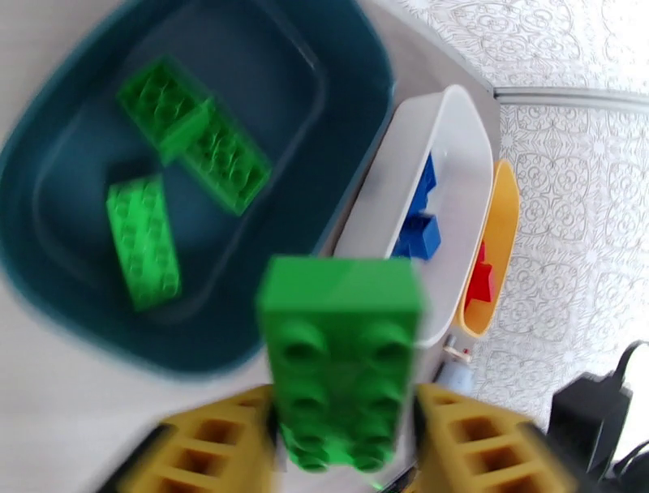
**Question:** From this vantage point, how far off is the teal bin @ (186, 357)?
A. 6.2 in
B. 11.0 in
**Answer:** A.

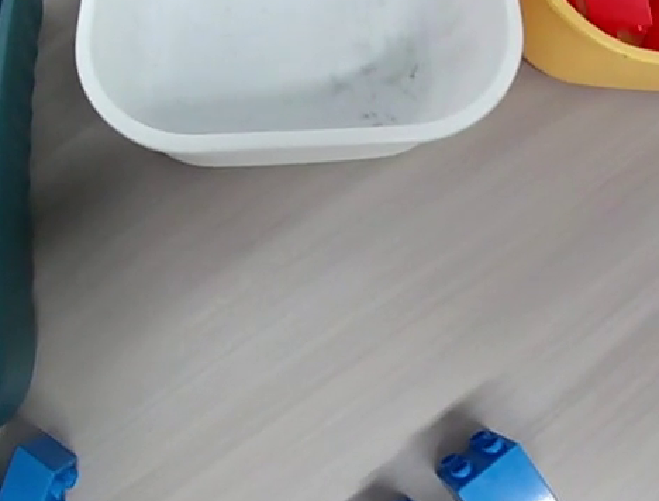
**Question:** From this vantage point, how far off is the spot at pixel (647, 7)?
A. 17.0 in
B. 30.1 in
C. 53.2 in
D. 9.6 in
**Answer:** D.

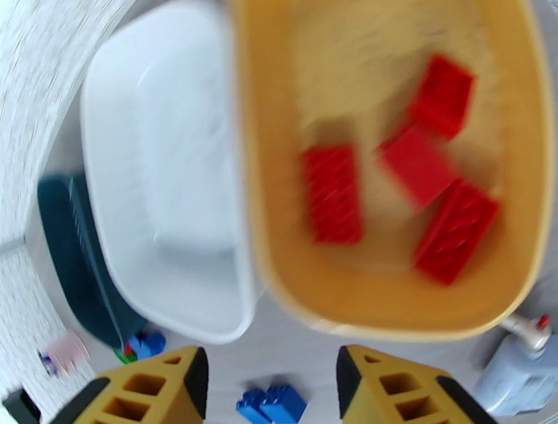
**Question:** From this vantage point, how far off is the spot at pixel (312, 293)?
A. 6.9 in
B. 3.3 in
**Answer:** A.

